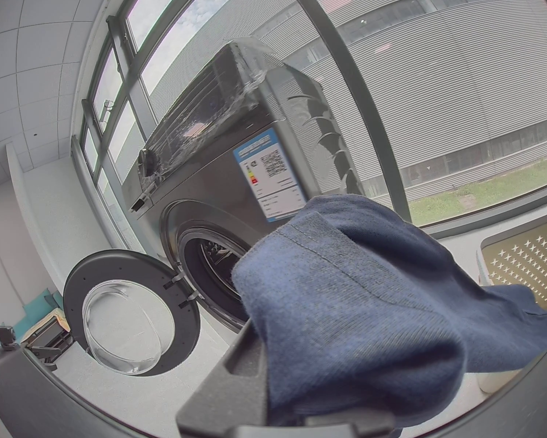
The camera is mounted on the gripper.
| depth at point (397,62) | 57.2 centimetres |
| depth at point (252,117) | 20.2 centimetres |
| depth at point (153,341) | 42.1 centimetres |
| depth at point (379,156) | 69.1 centimetres |
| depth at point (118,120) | 165.3 centimetres |
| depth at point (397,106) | 67.0 centimetres |
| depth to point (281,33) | 68.0 centimetres |
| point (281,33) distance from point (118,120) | 210.2 centimetres |
